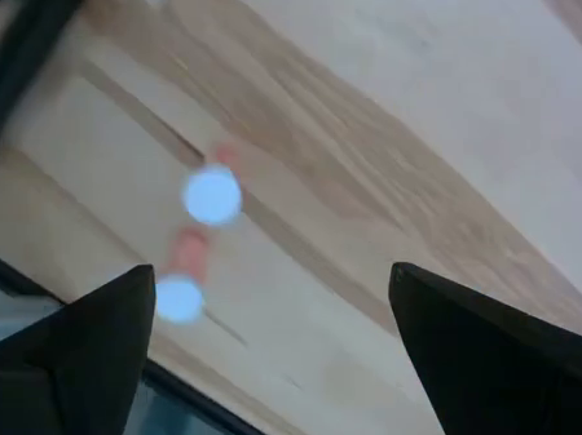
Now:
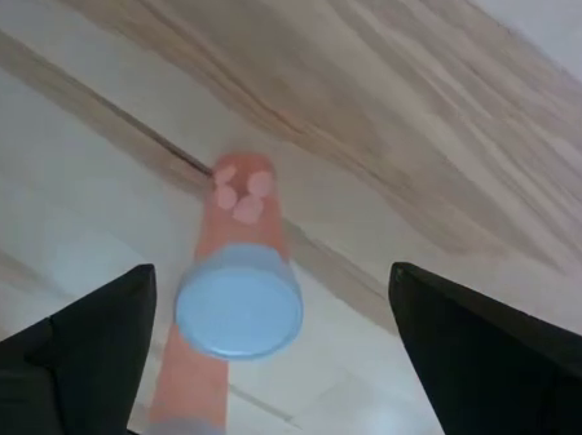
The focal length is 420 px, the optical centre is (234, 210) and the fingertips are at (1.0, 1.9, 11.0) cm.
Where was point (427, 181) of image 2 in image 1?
[323, 168]
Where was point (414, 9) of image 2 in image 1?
[307, 76]
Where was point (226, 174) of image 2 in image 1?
[212, 157]
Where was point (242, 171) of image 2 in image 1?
[221, 154]
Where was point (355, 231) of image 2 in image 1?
[283, 197]
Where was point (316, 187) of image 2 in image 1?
[261, 168]
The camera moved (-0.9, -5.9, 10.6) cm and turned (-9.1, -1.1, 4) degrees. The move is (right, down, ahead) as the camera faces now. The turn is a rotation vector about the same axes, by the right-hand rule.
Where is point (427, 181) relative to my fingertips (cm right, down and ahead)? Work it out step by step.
In image 1: (323, 168)
Lens distortion: small
Corrected for the turn = (323, 168) rotated by (9.1, 1.1, -4) degrees = (329, 92)
Parallax in x = 329 - 427 = -98 px
Pixels from centre = 329 - 234 = 95 px
Depth = (focal length * move right - pixels from centre * move ahead) / parallax = (420 * (-0.9) - 95 * 10.6) / (-98) = (-378 - 1007) / (-98) = -1385 / (-98) = 14.1 cm
Right of the camera = (x - centre x) * depth / focal length = (427 - 234) * 14.1 / 420 = 6.5 cm
Down from the camera = (y - centre y) * depth / focal length = (181 - 210) * 14.1 / 420 = -1.0 cm
Offset = (right, down, depth) - fingertips = (6.5, -1.0, 14.1) - (1.0, 1.9, 11.0) = (5.5, -2.9, 3.1) cm
Between the fingers? no
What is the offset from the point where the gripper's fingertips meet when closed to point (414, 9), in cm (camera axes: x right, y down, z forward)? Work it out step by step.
In image 1: (307, 76)
Lens distortion: small
Corrected for the turn = (307, 76) rotated by (9.1, 1.1, -4) degrees = (308, -8)
Parallax in x = 308 - 414 = -106 px
Pixels from centre = 308 - 234 = 74 px
Depth = (focal length * move right - pixels from centre * move ahead) / parallax = (420 * (-0.9) - 74 * 10.6) / (-106) = (-378 - 784.4) / (-106) = -1162.4 / (-106) = 11.0 cm
Right of the camera = (x - centre x) * depth / focal length = (414 - 234) * 11.0 / 420 = 4.7 cm
Down from the camera = (y - centre y) * depth / focal length = (9 - 210) * 11.0 / 420 = -5.3 cm
Offset = (right, down, depth) - fingertips = (4.7, -5.3, 11.0) - (1.0, 1.9, 11.0) = (3.7, -7.2, 0.0) cm
Between the fingers? no
